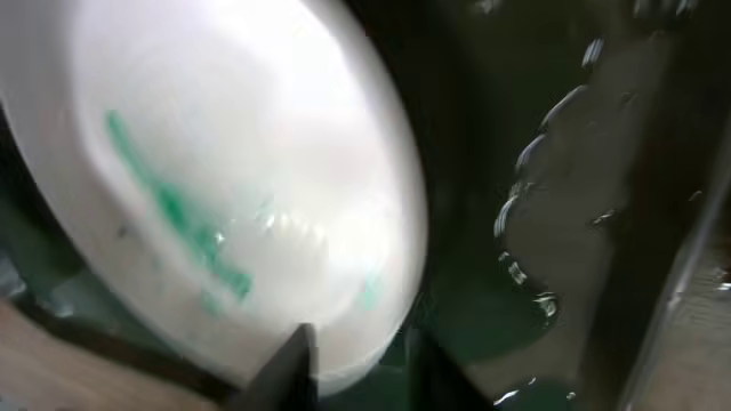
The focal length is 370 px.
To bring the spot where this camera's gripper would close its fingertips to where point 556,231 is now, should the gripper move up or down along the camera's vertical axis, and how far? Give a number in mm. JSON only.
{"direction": "up", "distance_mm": 27}

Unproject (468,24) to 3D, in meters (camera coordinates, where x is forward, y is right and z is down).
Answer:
(0.096, 0.028, -0.047)

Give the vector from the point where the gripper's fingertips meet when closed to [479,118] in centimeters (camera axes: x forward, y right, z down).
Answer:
(1.2, 3.4, -6.0)

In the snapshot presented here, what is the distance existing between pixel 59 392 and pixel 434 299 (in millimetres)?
457

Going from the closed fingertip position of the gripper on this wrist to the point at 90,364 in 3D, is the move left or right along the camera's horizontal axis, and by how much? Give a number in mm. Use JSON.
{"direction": "left", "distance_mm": 236}

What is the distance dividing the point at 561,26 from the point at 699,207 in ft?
0.198

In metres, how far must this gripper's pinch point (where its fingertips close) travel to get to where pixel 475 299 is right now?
0.059

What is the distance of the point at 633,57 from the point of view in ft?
0.285

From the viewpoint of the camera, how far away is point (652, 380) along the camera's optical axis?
4.98 inches

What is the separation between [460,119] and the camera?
0.108 m

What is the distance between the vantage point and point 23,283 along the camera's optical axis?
28.1 centimetres

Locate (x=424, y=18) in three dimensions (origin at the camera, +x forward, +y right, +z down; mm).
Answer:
(99, 17, -50)

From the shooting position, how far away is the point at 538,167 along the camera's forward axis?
10.7cm

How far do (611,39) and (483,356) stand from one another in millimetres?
118

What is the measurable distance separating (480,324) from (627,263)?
5.4 centimetres

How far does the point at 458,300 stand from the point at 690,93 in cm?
9.2

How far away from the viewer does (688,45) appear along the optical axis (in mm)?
82

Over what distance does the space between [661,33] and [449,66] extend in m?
0.048

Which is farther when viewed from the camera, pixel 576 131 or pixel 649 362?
pixel 649 362

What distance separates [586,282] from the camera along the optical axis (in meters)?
0.117

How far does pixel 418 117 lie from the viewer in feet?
0.368

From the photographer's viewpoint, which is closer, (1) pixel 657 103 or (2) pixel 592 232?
(1) pixel 657 103

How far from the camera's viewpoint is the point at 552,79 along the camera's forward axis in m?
0.095

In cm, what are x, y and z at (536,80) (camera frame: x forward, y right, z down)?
(9.7, 4.6, -3.2)

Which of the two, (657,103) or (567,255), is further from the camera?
(567,255)
